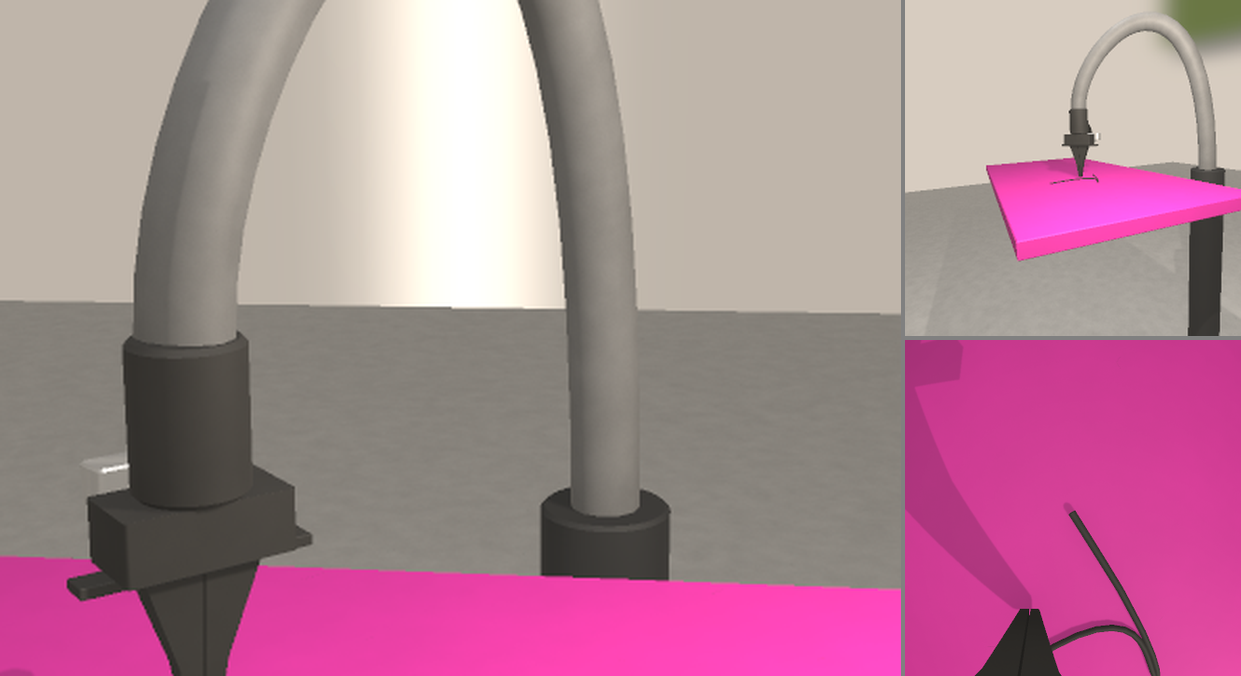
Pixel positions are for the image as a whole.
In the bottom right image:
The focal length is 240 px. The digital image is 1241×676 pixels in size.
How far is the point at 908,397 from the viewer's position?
100 mm

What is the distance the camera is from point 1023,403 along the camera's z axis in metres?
0.107

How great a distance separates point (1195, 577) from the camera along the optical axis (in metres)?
0.124

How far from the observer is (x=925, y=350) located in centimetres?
9.8

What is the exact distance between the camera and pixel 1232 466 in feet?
0.394

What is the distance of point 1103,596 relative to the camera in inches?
4.72

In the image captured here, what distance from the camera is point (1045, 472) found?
11.1 centimetres

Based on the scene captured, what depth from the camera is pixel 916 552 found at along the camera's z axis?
0.109 metres

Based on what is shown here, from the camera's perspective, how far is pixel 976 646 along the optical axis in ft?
0.384
